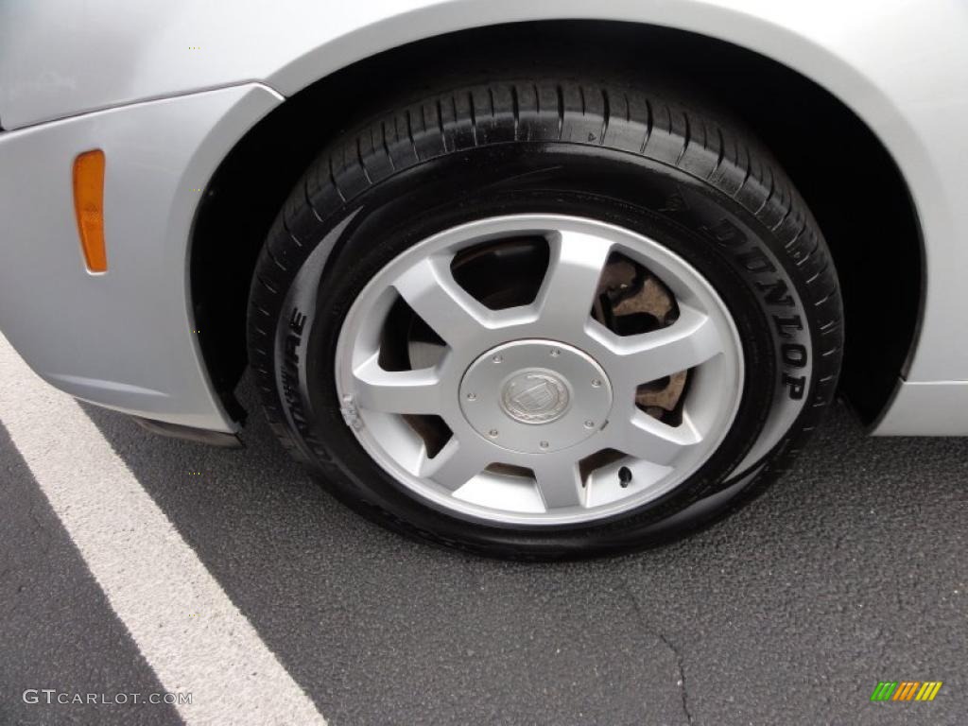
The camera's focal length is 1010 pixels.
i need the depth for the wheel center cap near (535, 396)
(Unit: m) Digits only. 1.141
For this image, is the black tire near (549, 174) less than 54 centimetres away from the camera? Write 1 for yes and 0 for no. 0
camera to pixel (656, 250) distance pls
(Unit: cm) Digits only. 104.0
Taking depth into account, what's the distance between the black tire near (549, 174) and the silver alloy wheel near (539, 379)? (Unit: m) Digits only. 0.238
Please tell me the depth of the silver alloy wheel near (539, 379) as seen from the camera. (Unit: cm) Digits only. 112.6
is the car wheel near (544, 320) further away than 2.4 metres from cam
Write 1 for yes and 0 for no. 0
